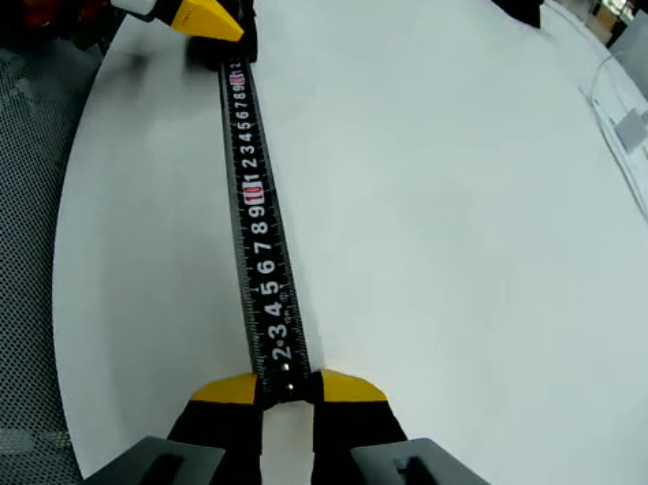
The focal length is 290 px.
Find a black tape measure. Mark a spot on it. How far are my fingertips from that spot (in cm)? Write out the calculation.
Where the fingertips would meet: at (297, 359), depth: about 12.5 cm
Black tape measure: at (272, 317), depth: about 11.5 cm
Ahead = object depth - fingertip depth = 11.5 - 12.5 = -1.0 cm
Right of the fingertips: about -1.1 cm
Down from the fingertips: about -2.5 cm
Total distance = sqrt(ahead^2 + right^2 + down^2) = sqrt((-1.0)^2 + (-1.1)^2 + (-2.5)^2) = 2.9 cm
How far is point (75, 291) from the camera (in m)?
0.152
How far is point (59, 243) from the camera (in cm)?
16.5
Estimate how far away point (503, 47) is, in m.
0.216
